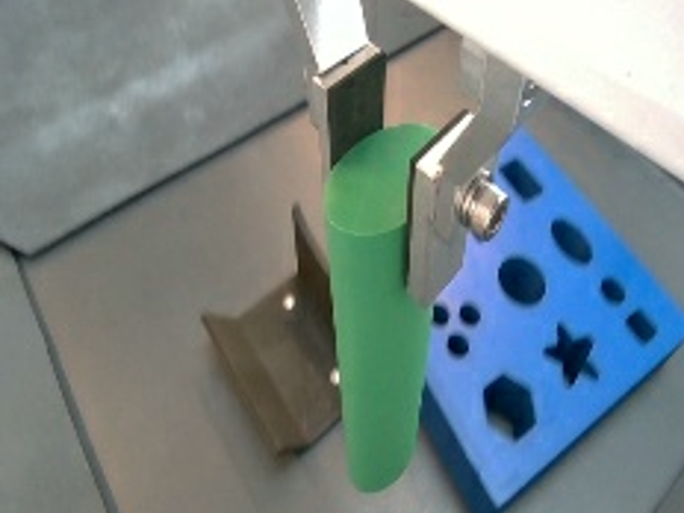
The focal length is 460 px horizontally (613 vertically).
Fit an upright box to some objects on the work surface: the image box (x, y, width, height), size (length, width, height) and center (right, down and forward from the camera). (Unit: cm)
dark metal bracket: [203, 206, 139, 248]; [11.9, 10.6, 5.0]; [-4.5, 7.3, 39.6] cm

